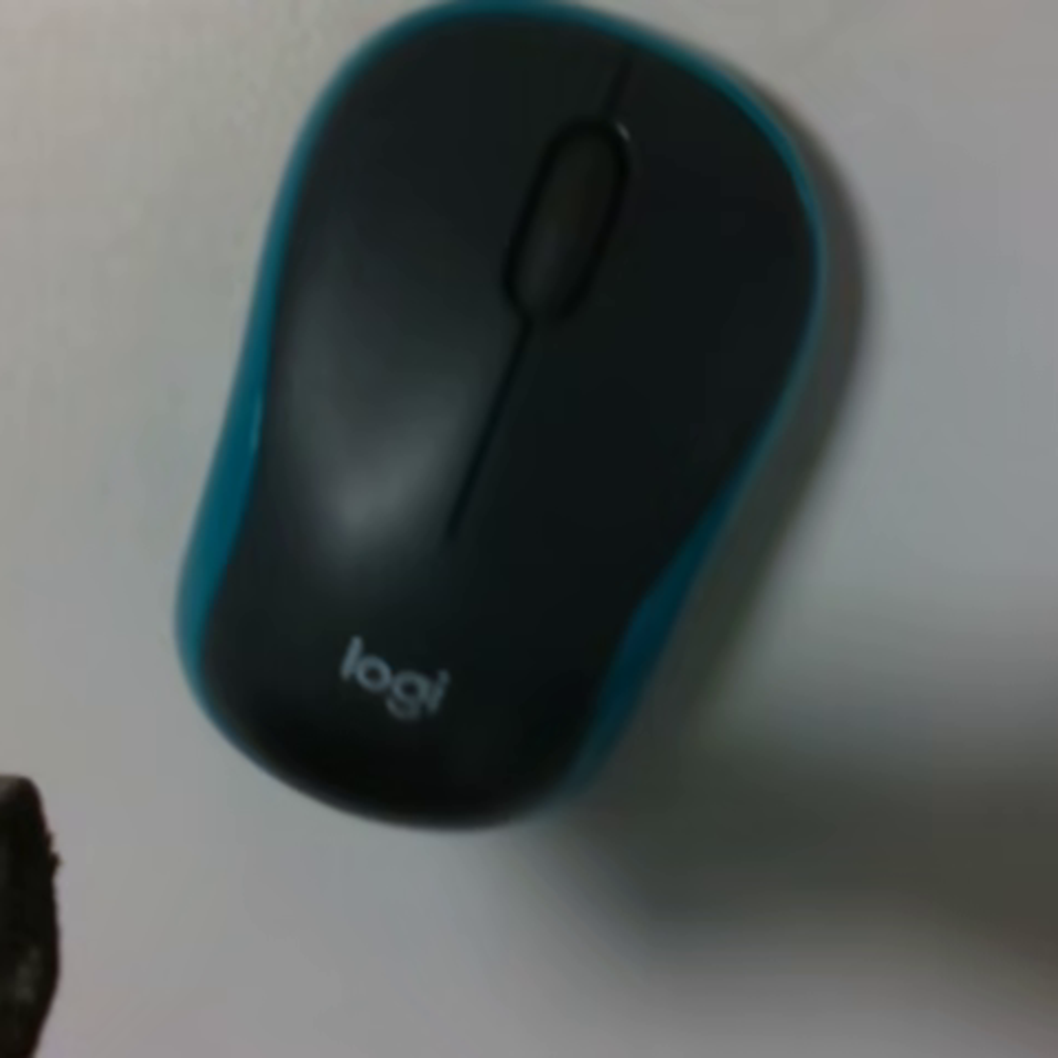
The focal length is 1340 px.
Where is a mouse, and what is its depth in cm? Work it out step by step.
Position in the image: (525, 358)
Opposite edges: (243, 350), (748, 485)
Apparent size = sqrt((748 - 243)^2 + (485 - 350)^2) = 523 px
Actual size ≈ 5.2 cm
Distance from the camera = focal length * actual size / apparent size = 1340 * 5.2 / 523 = 13.3 cm
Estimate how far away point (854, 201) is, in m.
0.15
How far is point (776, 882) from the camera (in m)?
0.18
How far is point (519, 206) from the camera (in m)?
0.13
